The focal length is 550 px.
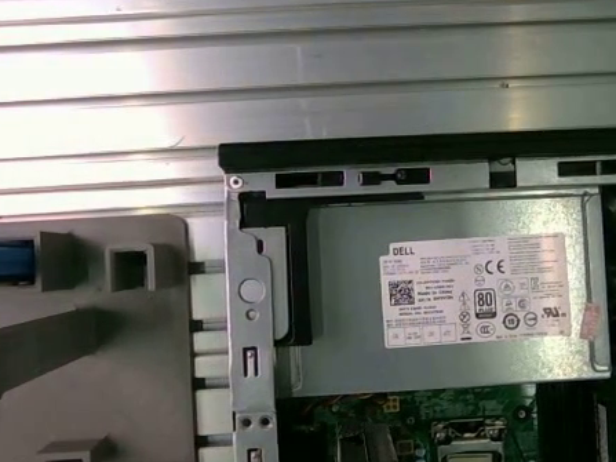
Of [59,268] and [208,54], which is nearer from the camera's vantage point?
[59,268]

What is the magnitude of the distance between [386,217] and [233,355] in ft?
0.264

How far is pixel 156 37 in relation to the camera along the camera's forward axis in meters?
0.388

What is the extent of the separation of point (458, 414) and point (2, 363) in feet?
0.874

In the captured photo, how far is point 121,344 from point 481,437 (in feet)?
0.814

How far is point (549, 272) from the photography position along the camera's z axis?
0.218m

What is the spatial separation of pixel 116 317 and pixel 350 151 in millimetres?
239

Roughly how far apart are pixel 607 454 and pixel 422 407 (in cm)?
11.7

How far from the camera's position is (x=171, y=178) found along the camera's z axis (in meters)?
0.384

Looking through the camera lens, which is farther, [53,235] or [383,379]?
[53,235]

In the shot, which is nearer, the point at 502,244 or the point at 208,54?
the point at 502,244

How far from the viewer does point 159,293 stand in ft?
1.237

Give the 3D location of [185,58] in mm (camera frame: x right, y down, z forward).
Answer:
(-86, -121, 387)

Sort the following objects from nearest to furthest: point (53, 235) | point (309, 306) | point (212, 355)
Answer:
point (309, 306)
point (53, 235)
point (212, 355)

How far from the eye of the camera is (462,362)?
0.716ft

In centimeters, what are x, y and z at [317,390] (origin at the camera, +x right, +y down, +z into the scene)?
(0.4, 6.4, 21.9)

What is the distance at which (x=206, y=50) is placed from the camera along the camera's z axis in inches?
15.22

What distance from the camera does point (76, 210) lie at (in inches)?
15.17

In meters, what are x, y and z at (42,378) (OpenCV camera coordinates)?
(-0.180, 0.100, 0.375)

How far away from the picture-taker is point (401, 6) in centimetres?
38.5

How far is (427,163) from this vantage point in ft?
0.693

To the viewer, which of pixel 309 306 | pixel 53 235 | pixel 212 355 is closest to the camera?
pixel 309 306

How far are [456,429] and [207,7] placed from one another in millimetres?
336
